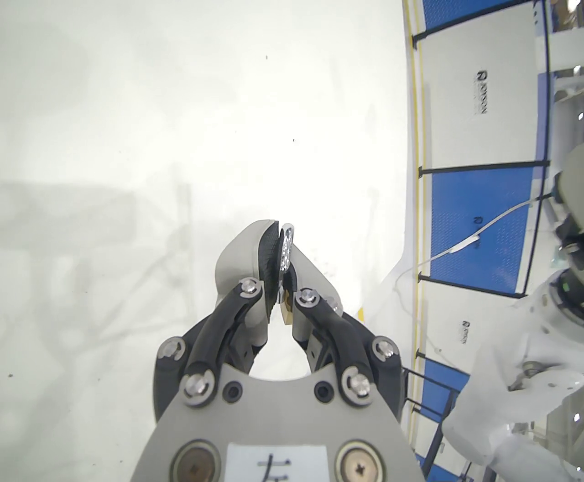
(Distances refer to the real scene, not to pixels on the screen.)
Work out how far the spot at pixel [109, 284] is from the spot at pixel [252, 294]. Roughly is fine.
I get 5 in.
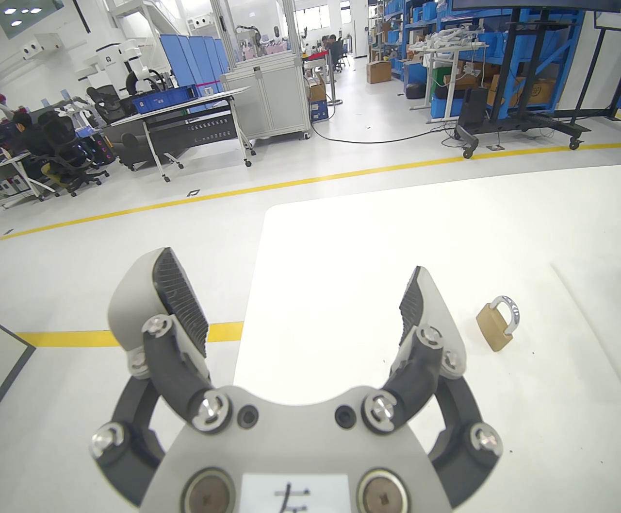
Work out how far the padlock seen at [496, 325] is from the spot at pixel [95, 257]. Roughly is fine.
I get 99 in.
